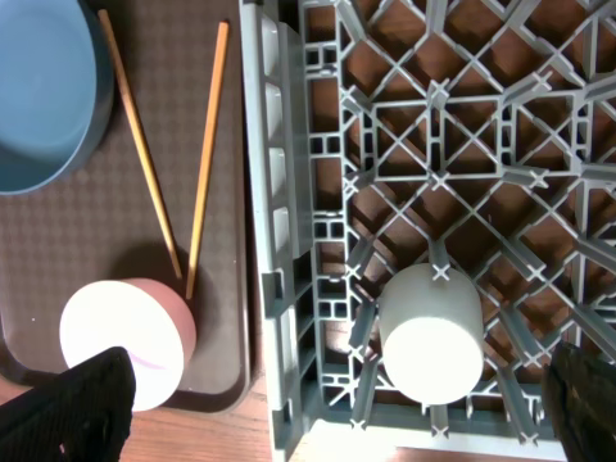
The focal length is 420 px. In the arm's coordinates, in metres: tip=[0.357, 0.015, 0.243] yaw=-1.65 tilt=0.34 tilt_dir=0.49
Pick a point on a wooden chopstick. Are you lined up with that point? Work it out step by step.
Wooden chopstick: at (212, 116)
Spot straight below the gripper: (392, 228)
Offset right in the picture: about -0.152 m
Offset up in the picture: about 0.092 m
Picture right, in the arm's axes = (cos(yaw), sin(yaw)) = (cos(-1.65), sin(-1.65)) = (-0.079, -0.997)
Picture up, in the arm's axes = (-sin(yaw), cos(yaw)) = (0.997, -0.079)
Move = offset right * picture right + offset up * picture up = -0.152 * (-0.079, -0.997) + 0.092 * (0.997, -0.079) = (0.104, 0.144) m
New position = tip + move = (0.357, 0.015) + (0.104, 0.144) = (0.461, 0.159) m
Length of the move = sqrt(0.104^2 + 0.144^2) = 0.178 m
Lined up (within 0.02 m)? 0.178 >= 0.02, so no
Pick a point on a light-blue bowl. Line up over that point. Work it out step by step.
Light-blue bowl: at (18, 58)
Spot straight below the gripper: (392, 228)
Offset right in the picture: about -0.342 m
Offset up in the picture: about 0.148 m
Picture right, in the arm's axes = (cos(yaw), sin(yaw)) = (cos(-1.65), sin(-1.65)) = (-0.079, -0.997)
Picture up, in the arm's axes = (-sin(yaw), cos(yaw)) = (0.997, -0.079)
Move = offset right * picture right + offset up * picture up = -0.342 * (-0.079, -0.997) + 0.148 * (0.997, -0.079) = (0.175, 0.329) m
New position = tip + move = (0.357, 0.015) + (0.175, 0.329) = (0.532, 0.344) m
Length of the move = sqrt(0.175^2 + 0.329^2) = 0.373 m
Already lined up (within 0.02 m)? 0.373 >= 0.02, so no
